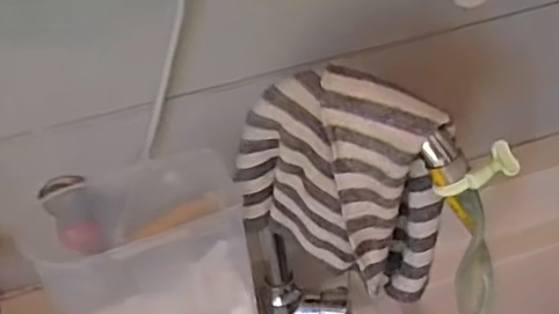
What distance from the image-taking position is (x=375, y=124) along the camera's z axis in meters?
0.464

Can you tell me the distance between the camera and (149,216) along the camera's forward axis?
69.4cm

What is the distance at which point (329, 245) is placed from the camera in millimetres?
547

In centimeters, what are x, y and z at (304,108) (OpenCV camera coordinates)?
(1.8, -3.2, 48.9)

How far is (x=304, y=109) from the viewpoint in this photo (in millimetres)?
491

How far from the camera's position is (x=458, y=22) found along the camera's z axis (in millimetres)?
671

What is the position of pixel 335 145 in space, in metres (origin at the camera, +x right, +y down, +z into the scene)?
(0.039, -0.007, 0.489)

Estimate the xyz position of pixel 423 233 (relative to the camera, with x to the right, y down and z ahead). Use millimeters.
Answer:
(104, 55, 512)

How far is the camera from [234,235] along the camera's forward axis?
22.34 inches

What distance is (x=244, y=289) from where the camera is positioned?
0.606 meters

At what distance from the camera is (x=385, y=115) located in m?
0.457

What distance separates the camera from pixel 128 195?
2.267 feet
